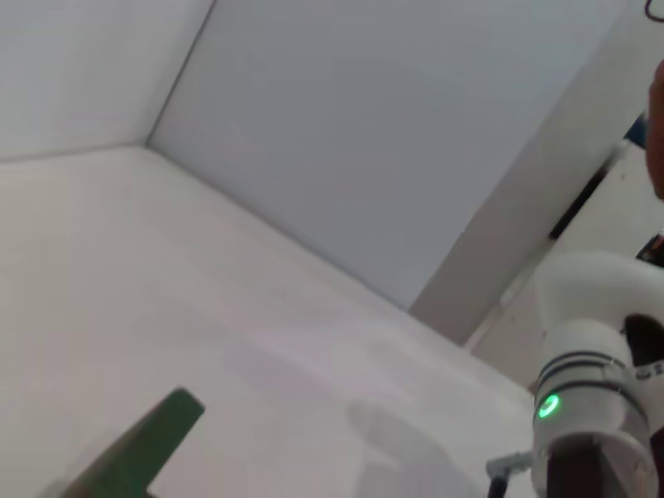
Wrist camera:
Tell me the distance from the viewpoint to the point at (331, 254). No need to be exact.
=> 0.77 meters
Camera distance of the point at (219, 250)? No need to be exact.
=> 0.65 meters
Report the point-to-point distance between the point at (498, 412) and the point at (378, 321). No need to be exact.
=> 0.16 meters
